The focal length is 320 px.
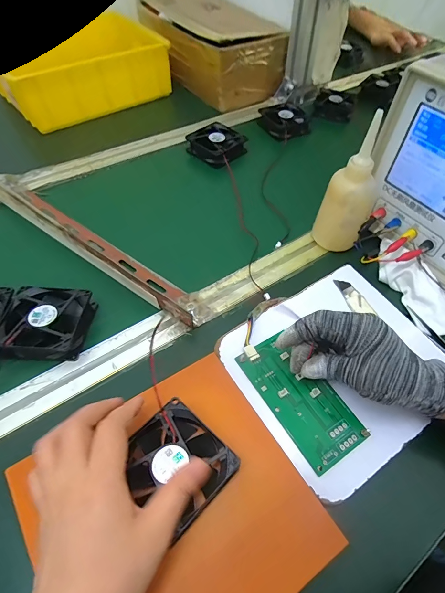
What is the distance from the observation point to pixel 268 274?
0.42 m

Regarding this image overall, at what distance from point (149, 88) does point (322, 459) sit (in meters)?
0.72

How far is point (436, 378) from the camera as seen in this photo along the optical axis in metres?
0.25

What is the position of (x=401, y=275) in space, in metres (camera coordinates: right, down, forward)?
(0.227, -0.024, 0.393)

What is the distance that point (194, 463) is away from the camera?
223 mm

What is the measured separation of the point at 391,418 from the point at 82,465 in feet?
0.87

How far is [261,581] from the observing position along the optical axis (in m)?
0.23

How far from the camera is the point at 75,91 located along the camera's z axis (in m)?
0.61

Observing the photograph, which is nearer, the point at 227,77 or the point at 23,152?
the point at 227,77

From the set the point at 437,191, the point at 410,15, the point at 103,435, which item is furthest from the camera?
the point at 410,15

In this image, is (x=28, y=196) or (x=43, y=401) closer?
(x=43, y=401)

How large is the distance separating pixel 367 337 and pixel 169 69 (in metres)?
0.68

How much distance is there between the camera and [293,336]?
0.28m

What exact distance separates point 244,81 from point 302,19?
13.8 cm

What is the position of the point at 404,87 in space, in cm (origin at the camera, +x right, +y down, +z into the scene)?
(19.1, -21.4, 34.4)

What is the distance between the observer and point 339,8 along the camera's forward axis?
0.64 m

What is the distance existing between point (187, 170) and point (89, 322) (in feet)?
1.13

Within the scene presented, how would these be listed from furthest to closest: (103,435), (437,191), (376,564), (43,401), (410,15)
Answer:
1. (410,15)
2. (437,191)
3. (43,401)
4. (376,564)
5. (103,435)

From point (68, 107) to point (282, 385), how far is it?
0.60 meters

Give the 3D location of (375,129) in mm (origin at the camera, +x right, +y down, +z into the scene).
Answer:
(163, -174, 348)

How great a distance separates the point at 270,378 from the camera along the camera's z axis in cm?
31.5

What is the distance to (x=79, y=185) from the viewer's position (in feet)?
1.80

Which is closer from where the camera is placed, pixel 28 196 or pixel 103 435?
pixel 103 435
